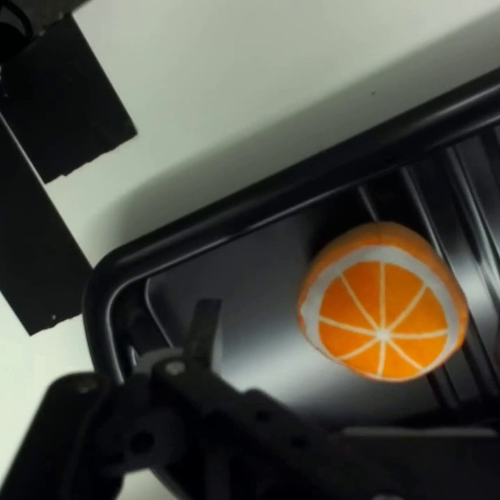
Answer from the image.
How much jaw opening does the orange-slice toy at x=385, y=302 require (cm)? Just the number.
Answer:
5.6
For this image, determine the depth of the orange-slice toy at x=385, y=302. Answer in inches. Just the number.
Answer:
6.5
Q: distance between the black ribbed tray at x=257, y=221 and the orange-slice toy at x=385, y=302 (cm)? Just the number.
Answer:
5.2
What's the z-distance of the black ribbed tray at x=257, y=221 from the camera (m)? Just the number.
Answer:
0.179
